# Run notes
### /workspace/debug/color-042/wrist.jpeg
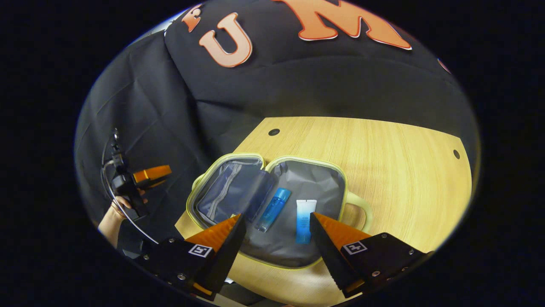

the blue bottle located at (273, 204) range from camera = 13.0 inches.
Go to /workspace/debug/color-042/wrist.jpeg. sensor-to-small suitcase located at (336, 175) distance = 11.9 inches.
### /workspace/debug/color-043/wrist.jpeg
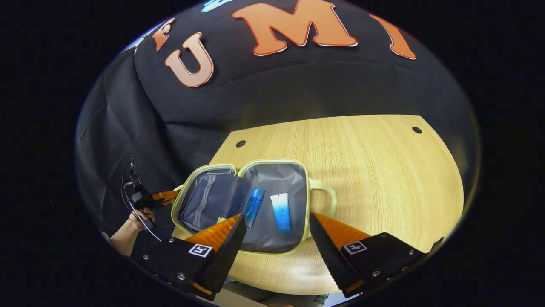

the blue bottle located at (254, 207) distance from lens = 14.2 inches.
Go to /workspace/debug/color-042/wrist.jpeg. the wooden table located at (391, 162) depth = 12.0 inches.
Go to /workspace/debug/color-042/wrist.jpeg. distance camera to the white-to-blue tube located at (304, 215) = 11.8 inches.
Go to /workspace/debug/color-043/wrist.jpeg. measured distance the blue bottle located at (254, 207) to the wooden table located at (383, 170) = 16.3 inches.
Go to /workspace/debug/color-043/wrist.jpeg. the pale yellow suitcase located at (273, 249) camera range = 10.4 inches.
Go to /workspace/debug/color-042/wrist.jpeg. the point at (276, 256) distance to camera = 9.2 inches.
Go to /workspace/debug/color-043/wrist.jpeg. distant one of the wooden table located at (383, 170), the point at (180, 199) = The point at (180, 199).
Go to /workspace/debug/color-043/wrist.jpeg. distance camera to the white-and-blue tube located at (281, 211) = 13.6 inches.
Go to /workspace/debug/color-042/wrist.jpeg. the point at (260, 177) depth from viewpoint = 13.9 inches.
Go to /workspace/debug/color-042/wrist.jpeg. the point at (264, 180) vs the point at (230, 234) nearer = The point at (230, 234).
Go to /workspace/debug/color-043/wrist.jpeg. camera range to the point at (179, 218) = 13.5 inches.
